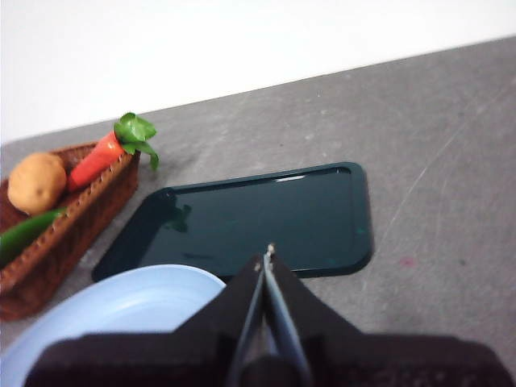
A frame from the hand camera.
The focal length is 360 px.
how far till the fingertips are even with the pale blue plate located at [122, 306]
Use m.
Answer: 0.151 m.
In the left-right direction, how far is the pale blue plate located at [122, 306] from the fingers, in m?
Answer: Left 0.122 m.
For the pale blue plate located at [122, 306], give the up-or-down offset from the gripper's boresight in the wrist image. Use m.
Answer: Down 0.131 m.
